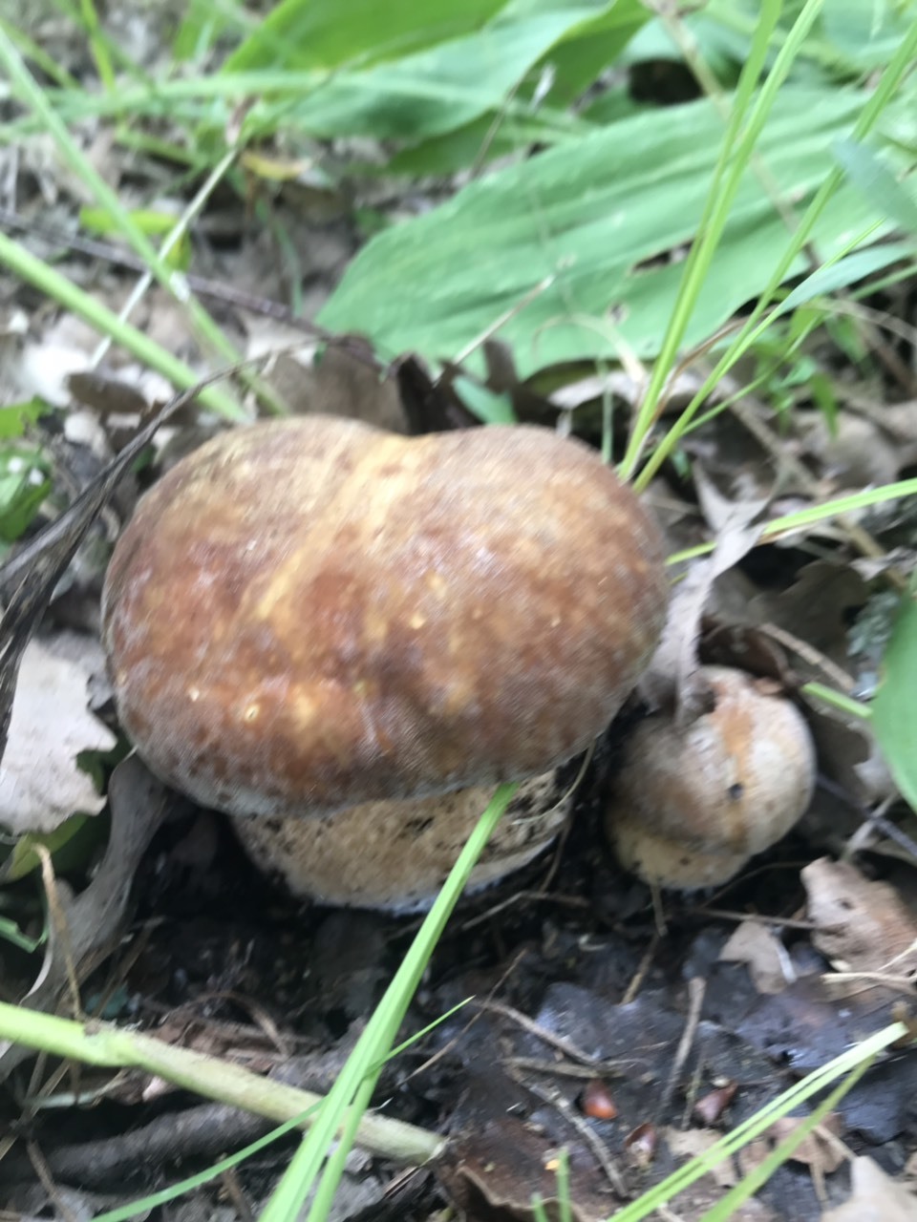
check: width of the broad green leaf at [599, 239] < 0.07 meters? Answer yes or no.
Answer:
yes
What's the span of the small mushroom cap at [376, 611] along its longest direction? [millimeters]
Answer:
90 millimeters
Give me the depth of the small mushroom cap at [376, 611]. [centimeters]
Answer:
20 centimeters
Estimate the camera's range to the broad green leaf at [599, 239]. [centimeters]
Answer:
30 centimeters
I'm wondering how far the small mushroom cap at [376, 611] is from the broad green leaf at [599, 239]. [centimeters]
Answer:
14 centimeters
